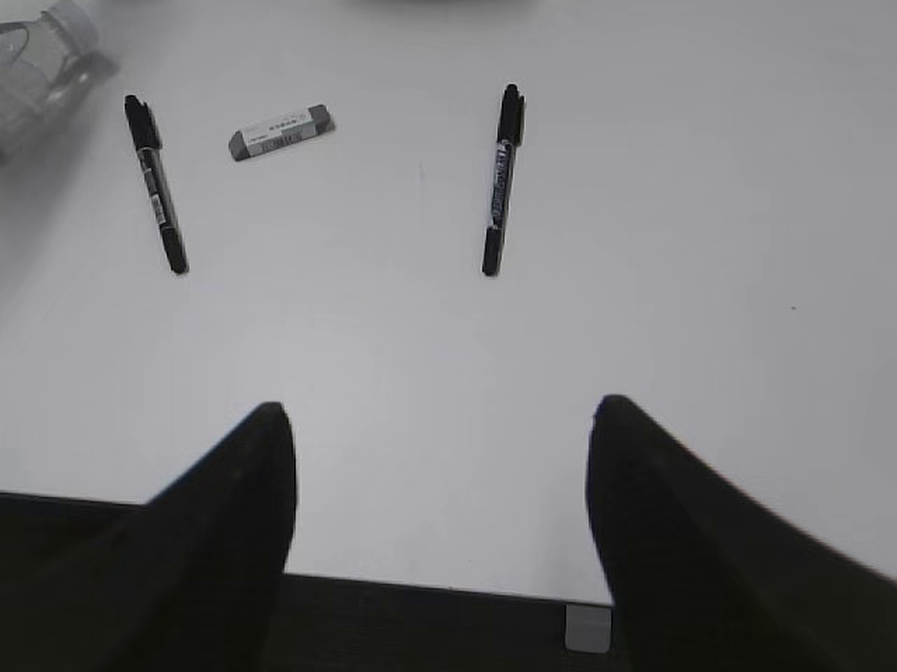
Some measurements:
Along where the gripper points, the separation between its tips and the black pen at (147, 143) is 33.4 cm.
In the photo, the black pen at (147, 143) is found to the left of the gripper.
